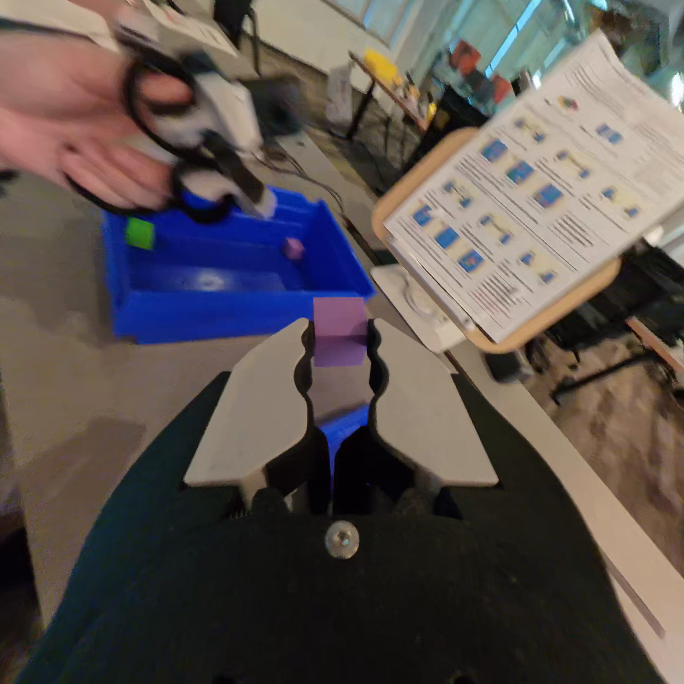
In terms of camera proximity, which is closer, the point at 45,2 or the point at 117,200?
the point at 117,200

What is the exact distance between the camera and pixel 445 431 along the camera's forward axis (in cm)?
7.5

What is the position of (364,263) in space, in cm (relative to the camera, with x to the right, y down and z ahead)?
(4.9, -17.2, 63.0)

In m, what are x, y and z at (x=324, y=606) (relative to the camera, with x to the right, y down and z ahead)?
(-0.003, 0.039, 0.043)

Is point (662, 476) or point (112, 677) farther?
point (662, 476)

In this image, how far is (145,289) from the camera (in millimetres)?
353

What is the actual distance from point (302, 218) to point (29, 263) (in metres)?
0.349

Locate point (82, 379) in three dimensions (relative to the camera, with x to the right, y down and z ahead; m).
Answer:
(-0.247, 0.036, 0.273)

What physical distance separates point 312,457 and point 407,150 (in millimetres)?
4839

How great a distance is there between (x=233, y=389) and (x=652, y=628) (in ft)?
2.366

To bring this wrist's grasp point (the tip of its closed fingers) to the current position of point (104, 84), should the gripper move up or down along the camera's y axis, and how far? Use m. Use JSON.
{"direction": "up", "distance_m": 0.147}

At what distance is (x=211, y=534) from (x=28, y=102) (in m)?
0.276

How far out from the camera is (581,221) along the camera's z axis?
1.400 ft

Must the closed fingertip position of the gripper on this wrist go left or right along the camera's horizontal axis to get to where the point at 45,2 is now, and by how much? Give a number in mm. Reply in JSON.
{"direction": "left", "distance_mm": 714}

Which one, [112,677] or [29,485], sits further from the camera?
[29,485]

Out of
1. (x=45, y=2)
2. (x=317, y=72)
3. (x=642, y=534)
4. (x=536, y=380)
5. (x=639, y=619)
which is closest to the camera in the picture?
(x=639, y=619)

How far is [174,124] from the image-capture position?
0.589 ft

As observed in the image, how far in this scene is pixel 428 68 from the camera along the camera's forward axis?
4973 mm

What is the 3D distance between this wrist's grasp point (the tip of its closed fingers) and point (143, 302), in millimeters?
203

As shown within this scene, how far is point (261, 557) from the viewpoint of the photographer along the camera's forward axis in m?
0.047

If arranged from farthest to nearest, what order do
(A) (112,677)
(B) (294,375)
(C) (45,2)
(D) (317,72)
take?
(D) (317,72)
(C) (45,2)
(B) (294,375)
(A) (112,677)

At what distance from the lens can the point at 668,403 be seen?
10.841ft

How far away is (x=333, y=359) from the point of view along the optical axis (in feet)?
0.480

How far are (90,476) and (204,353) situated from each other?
0.492ft

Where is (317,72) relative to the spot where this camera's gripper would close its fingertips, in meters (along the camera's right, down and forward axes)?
(-0.383, -4.159, 4.299)

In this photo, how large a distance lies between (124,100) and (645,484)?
3.183 m

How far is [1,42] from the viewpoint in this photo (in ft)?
0.530
